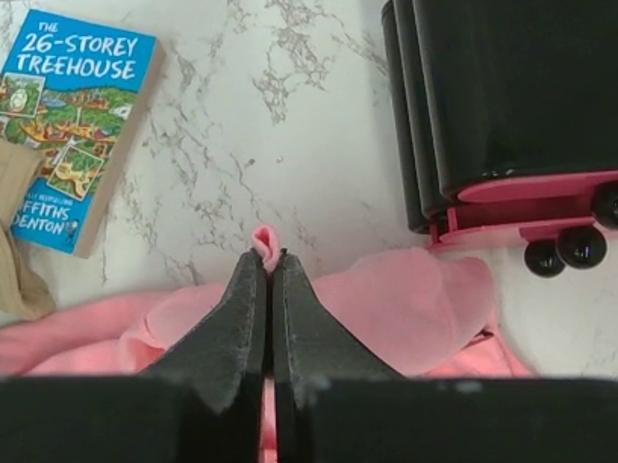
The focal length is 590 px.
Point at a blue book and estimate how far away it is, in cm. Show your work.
Position in the image: (71, 83)
Edge pixels: (17, 237), (94, 25)
Apparent size = sqrt((94 - 17)^2 + (237 - 25)^2) = 226 px
True size ≈ 19.4 cm
Depth = focal length * true size / apparent size = 590 * 19.4 / 226 = 50.6 cm
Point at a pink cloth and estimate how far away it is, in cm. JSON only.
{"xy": [418, 307], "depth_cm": 36.9}
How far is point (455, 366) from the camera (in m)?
0.43
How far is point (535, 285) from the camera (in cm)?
47.3
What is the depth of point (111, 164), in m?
0.49
